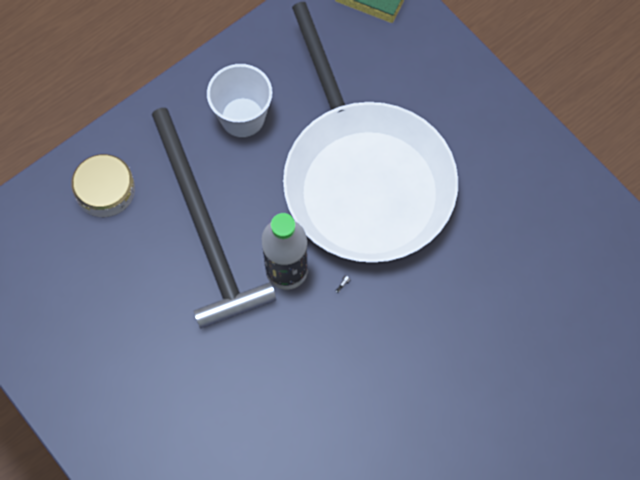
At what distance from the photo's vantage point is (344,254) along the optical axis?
5.641 feet

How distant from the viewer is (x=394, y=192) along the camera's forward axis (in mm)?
1791

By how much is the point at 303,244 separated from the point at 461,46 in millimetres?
444

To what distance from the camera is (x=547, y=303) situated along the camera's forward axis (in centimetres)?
173.5

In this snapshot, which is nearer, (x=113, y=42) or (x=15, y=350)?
(x=15, y=350)

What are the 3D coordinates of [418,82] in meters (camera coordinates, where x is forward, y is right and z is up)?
(1.859, 0.144, 0.230)

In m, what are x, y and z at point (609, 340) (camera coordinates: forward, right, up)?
(1.716, 0.391, -0.136)

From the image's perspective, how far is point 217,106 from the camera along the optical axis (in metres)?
1.807

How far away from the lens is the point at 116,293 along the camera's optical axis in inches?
68.55

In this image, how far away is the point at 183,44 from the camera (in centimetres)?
257.5

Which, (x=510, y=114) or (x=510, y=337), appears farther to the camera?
(x=510, y=114)

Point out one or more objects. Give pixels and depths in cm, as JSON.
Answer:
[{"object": "bottle", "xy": [285, 252], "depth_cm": 162.6}, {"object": "can", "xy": [103, 185], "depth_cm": 176.2}]

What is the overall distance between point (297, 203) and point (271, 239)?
153 mm

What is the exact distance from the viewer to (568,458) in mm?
1658

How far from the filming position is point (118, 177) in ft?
5.794

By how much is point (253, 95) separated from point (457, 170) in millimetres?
312

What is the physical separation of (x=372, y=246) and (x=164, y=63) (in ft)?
3.143
